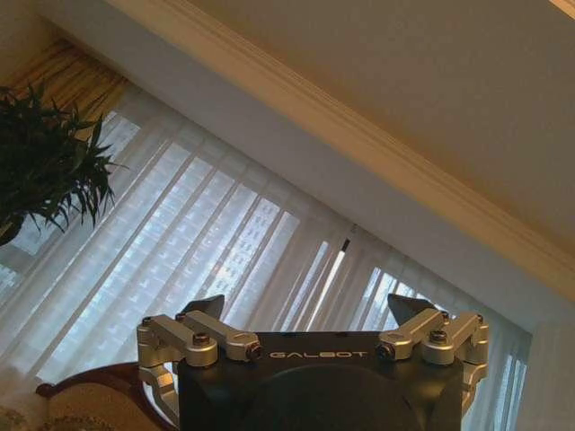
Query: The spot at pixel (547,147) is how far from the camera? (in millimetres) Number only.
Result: 1501
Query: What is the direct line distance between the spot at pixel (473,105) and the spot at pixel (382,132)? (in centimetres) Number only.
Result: 46.2
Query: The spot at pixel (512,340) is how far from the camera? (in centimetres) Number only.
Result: 281.4
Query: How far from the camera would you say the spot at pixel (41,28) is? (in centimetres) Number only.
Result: 210.1
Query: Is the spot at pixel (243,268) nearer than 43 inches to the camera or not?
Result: no
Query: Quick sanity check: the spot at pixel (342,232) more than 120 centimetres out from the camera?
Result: yes
